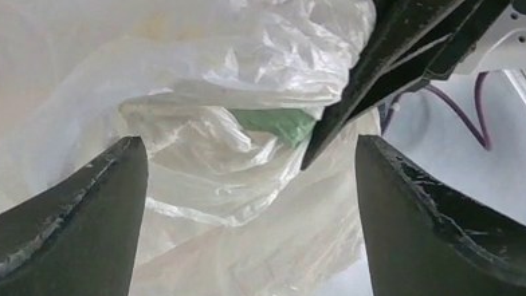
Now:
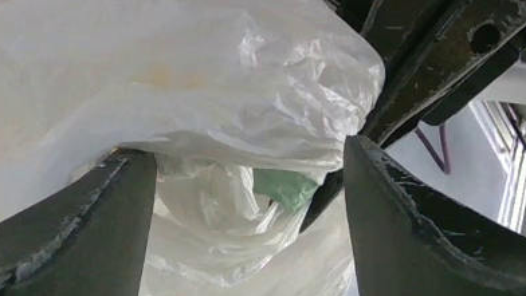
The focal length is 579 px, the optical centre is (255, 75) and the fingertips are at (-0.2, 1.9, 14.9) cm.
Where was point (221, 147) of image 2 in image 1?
[216, 89]
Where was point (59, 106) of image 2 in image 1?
[70, 66]
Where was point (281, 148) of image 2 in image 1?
[274, 83]
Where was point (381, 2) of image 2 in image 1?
out of view
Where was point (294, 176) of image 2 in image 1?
[291, 112]
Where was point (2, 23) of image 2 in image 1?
out of view
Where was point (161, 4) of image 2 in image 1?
out of view
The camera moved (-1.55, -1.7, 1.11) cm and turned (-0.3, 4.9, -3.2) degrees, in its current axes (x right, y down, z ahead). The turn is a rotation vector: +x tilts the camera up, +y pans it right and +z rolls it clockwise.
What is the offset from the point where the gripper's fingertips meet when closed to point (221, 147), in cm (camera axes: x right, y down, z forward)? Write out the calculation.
Match in image 1: (216, 89)
Lens distortion: small
Corrected for the turn = (216, 89) rotated by (0.3, -4.9, 3.2) degrees = (165, 82)
Disparity in y = 82 − 147 = -65 px
Pixels from centre = 82 − 75 = 7 px
Depth = (focal length × move down − pixels from centre × move ahead) ÷ disparity = (579 × (-1.7) − 7 × 1.11) ÷ (-65) = (-984.3 − 7.77) ÷ (-65) = -992.07 ÷ (-65) = 15.3 cm
Right of the camera = (x − centre x) × depth ÷ focal length = (221 − 255) × 15.3 ÷ 579 = -0.9 cm
Down from the camera = (y − centre y) × depth ÷ focal length = (147 − 75) × 15.3 ÷ 579 = 1.9 cm
From the fingertips = (right, down, depth) − fingertips = (-0.9, 1.9, 15.3) − (-0.2, 1.9, 14.9) = (-0.7, 0.0, 0.4) cm
Between the fingers? yes
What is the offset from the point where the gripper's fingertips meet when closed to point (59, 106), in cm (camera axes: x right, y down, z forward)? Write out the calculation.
Match in image 1: (70, 66)
Lens distortion: small
Corrected for the turn = (70, 66) rotated by (0.3, -4.9, 3.2) degrees = (15, 51)
Disparity in y = 51 − 106 = -55 px
Pixels from centre = 51 − 75 = -24 px
Depth = (focal length × move down − pixels from centre × move ahead) ÷ disparity = (579 × (-1.7) − (-24) × 1.11) ÷ (-55) = (-984.3 − (-26.64)) ÷ (-55) = -957.66 ÷ (-55) = 17.4 cm
Right of the camera = (x − centre x) × depth ÷ focal length = (59 − 255) × 17.4 ÷ 579 = -5.9 cm
Down from the camera = (y − centre y) × depth ÷ focal length = (106 − 75) × 17.4 ÷ 579 = 0.9 cm
From the fingertips = (right, down, depth) − fingertips = (-5.9, 0.9, 17.4) − (-0.2, 1.9, 14.9) = (-5.7, -1.0, 2.5) cm
Between the fingers? no
